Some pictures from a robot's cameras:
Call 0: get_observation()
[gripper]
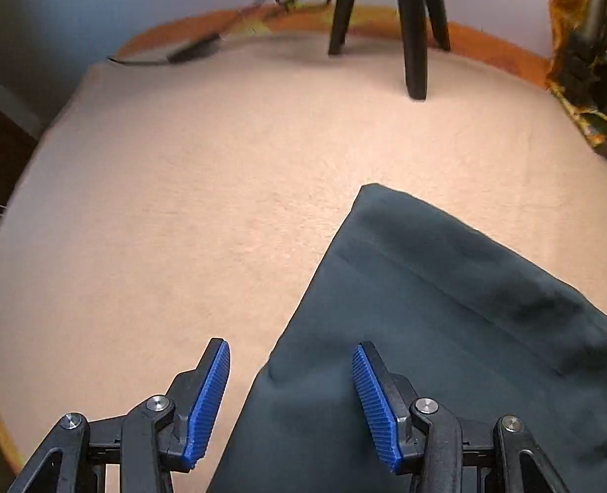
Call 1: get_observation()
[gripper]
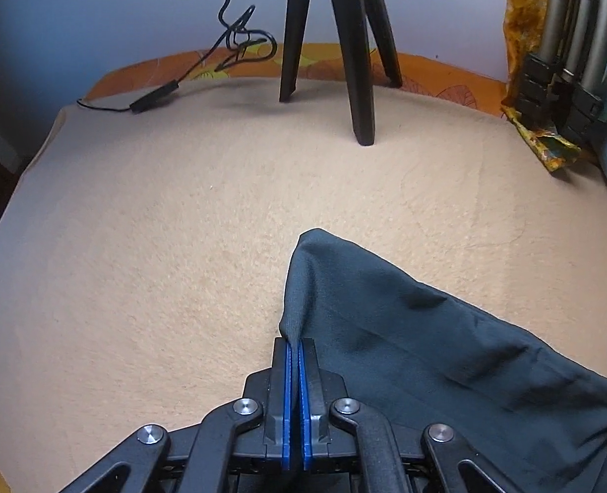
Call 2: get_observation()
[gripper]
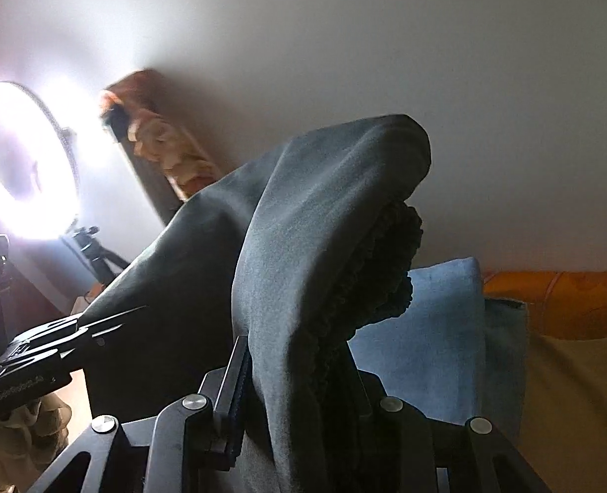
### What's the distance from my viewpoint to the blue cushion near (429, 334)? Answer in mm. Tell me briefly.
Roughly 218 mm from the viewpoint.

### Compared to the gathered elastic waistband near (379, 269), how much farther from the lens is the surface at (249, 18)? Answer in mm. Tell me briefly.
97 mm behind.

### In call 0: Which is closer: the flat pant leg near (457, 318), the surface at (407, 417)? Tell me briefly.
The surface at (407, 417) is nearer.

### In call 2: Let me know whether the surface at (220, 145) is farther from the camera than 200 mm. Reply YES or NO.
YES

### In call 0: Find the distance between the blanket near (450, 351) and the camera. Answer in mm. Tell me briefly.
Roughly 116 mm.

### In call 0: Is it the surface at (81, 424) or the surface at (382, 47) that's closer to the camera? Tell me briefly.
The surface at (81, 424).

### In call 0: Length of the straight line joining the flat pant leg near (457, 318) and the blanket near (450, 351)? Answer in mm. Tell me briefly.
15 mm

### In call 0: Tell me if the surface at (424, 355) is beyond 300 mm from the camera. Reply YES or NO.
NO

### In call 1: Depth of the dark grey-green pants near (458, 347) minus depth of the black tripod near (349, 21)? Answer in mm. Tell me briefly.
That's about -29 mm.

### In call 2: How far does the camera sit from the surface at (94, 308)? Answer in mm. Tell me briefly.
Maybe 159 mm.

